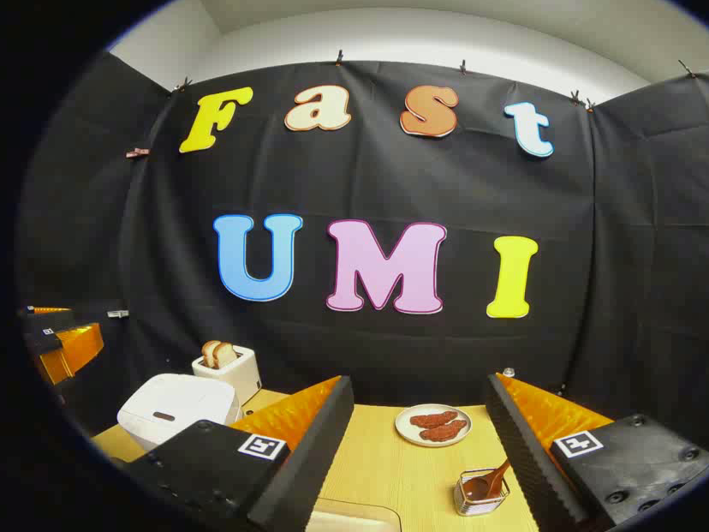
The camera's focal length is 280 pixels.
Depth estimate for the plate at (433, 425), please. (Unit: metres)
Roughly 0.576 m.
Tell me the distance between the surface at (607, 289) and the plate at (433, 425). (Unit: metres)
Roughly 0.795 m.
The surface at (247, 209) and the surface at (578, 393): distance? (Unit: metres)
Roughly 1.407 m.
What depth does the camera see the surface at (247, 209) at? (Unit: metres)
Roughly 0.855 m.
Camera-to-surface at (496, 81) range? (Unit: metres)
Roughly 0.773 m.
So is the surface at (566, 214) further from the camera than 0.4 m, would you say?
Yes.
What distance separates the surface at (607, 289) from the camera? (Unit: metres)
Roughly 0.651 m.
